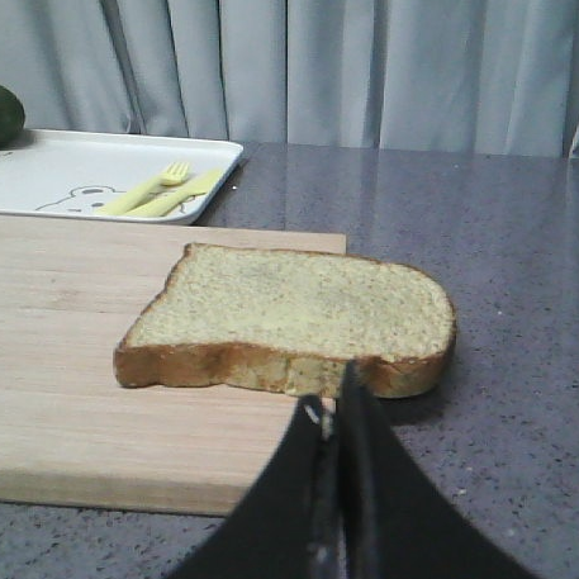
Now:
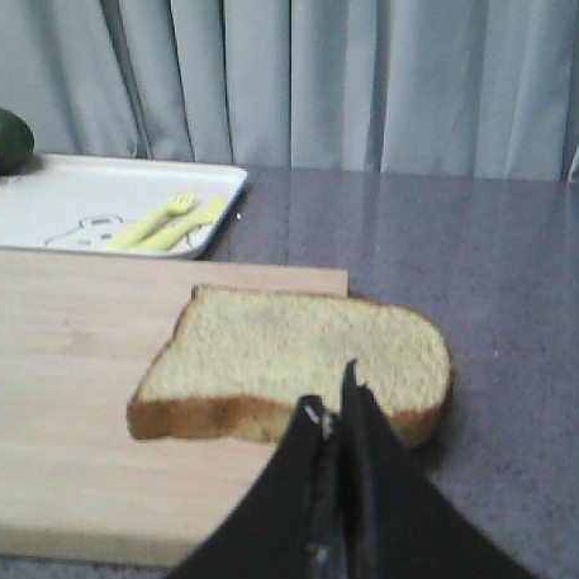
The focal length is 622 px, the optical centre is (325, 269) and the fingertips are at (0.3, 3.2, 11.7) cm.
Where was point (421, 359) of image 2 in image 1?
[423, 311]
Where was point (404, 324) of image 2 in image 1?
[405, 280]
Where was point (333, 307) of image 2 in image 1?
[331, 263]
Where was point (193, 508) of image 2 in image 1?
[183, 450]
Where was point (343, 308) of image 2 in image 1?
[342, 265]
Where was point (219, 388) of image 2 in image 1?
[212, 336]
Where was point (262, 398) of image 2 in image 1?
[257, 345]
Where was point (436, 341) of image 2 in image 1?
[438, 296]
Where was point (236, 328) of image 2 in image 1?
[230, 282]
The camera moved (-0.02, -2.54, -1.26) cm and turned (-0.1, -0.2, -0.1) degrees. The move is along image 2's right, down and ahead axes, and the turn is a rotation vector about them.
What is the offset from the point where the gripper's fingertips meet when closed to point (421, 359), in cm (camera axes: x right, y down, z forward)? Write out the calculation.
In image 1: (423, 311)
Lens distortion: small
With the camera's turn undone = (423, 311) rotated by (0.1, 0.2, 0.1) degrees = (425, 310)
Shift in y = 310 − 359 = -49 px
Pixels from centre = 310 − 269 = 41 px
Depth = (focal length × move down − pixels from centre × move ahead) ÷ shift = (622 × (-2.54) − 41 × (-1.26)) ÷ (-49) = (-1579.88 − (-51.66)) ÷ (-49) = -1528.22 ÷ (-49) = 31.2 cm
Right of the camera = (x − centre x) × depth ÷ focal length = (421 − 325) × 31.2 ÷ 622 = 4.8 cm
Down from the camera = (y − centre y) × depth ÷ focal length = (359 − 269) × 31.2 ÷ 622 = 4.5 cm
From the fingertips = (right, down, depth) − fingertips = (4.8, 4.5, 31.2) − (0.3, 3.2, 11.7) = (4.5, 1.3, 19.5) cm
Is that point where the fingertips would close? no
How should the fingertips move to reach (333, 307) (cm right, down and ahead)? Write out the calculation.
In image 1: (331, 263)
Lens distortion: small
With the camera's turn undone = (331, 263) rotated by (0.1, 0.2, 0.1) degrees = (333, 262)
Shift in y = 262 − 307 = -45 px
Pixels from centre = 262 − 269 = -7 px
Depth = (focal length × move down − pixels from centre × move ahead) ÷ shift = (622 × (-2.54) − (-7) × (-1.26)) ÷ (-45) = (-1579.88 − 8.82) ÷ (-45) = -1588.7 ÷ (-45) = 35.3 cm
Right of the camera = (x − centre x) × depth ÷ focal length = (333 − 325) × 35.3 ÷ 622 = 0.5 cm
Down from the camera = (y − centre y) × depth ÷ focal length = (307 − 269) × 35.3 ÷ 622 = 2.2 cm
From the fingertips = (right, down, depth) − fingertips = (0.5, 2.2, 35.3) − (0.3, 3.2, 11.7) = (0.2, -1.0, 23.6) cm
Is that point where the fingertips would close? no
